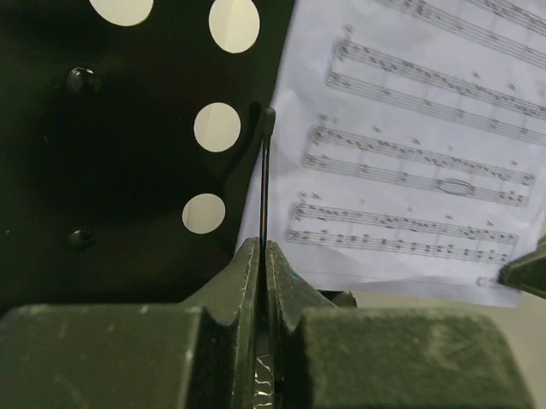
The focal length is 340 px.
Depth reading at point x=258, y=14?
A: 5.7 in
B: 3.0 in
A
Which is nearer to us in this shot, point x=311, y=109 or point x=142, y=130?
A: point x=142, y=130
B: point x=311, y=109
A
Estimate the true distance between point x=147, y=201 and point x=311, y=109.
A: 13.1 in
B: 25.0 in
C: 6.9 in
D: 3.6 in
D
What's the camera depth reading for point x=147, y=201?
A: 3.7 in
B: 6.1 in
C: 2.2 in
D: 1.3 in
B
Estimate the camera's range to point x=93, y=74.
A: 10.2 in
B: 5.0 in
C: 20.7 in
B
